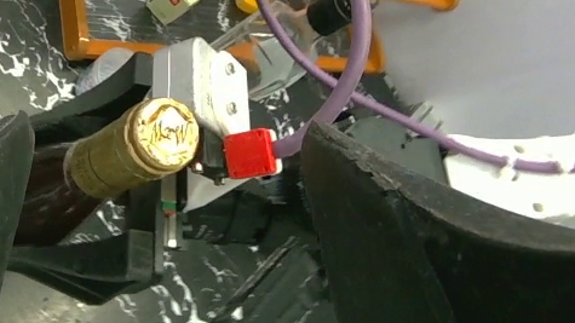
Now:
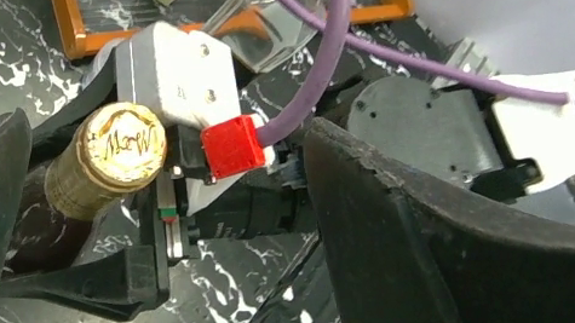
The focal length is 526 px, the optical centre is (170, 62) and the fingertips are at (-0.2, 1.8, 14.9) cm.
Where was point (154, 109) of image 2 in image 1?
[190, 109]
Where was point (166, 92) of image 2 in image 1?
[198, 98]
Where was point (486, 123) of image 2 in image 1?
[442, 172]
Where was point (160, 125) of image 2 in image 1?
[195, 123]
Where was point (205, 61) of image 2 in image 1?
[230, 78]
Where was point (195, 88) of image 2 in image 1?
[220, 100]
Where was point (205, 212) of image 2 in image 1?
[197, 211]
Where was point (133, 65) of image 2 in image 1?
[170, 71]
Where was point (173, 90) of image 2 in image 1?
[204, 97]
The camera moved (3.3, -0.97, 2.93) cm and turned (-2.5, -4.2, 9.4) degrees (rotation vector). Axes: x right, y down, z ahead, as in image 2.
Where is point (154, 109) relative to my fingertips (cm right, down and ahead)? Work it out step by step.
Match in image 1: (190, 109)
Lens distortion: small
Without the rotation = (190, 109) rotated by (2.5, 4.2, -9.4) degrees = (234, 79)
Parallax in x = 234 − 154 = 80 px
Pixels from centre = 234 − 170 = 64 px
Depth = (focal length × move right − pixels from centre × move ahead) / parallax = (526 × 3.3 − 64 × 2.93) / 80 = (1735.8 − 187.52) / 80 = 1548.28 / 80 = 19.4 cm
Right of the camera = (x − centre x) × depth / focal length = (154 − 170) × 19.4 / 526 = -0.6 cm
Down from the camera = (y − centre y) × depth / focal length = (109 − 62) × 19.4 / 526 = 1.7 cm
From the fingertips = (right, down, depth) − fingertips = (-0.6, 1.7, 19.4) − (-0.2, 1.8, 14.9) = (-0.4, -0.1, 4.5) cm
Is that point where the fingertips would close? no
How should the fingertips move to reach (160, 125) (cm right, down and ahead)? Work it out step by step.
Match in image 1: (195, 123)
Lens distortion: small
Without the rotation = (195, 123) rotated by (2.5, 4.2, -9.4) degrees = (241, 92)
Parallax in x = 241 − 160 = 81 px
Pixels from centre = 241 − 170 = 71 px
Depth = (focal length × move right − pixels from centre × move ahead) / parallax = (526 × 3.3 − 71 × 2.93) / 81 = (1735.8 − 208.03) / 81 = 1527.77 / 81 = 18.9 cm
Right of the camera = (x − centre x) × depth / focal length = (160 − 170) × 18.9 / 526 = -0.4 cm
Down from the camera = (y − centre y) × depth / focal length = (125 − 62) × 18.9 / 526 = 2.3 cm
From the fingertips = (right, down, depth) − fingertips = (-0.4, 2.3, 18.9) − (-0.2, 1.8, 14.9) = (-0.2, 0.5, 4.0) cm
Is that point where the fingertips would close? no
